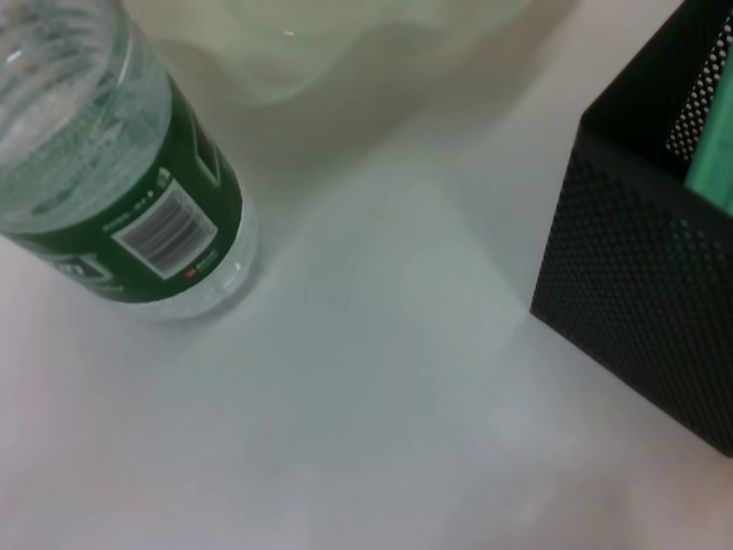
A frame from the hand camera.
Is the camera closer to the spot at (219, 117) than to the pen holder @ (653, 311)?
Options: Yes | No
No
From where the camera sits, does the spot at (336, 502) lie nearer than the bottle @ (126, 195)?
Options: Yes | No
No
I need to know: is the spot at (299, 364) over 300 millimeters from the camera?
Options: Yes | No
No
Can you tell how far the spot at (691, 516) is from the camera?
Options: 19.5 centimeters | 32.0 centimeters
19.5 centimeters
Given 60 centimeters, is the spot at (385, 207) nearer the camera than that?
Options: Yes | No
Yes
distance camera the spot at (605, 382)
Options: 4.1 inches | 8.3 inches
8.3 inches
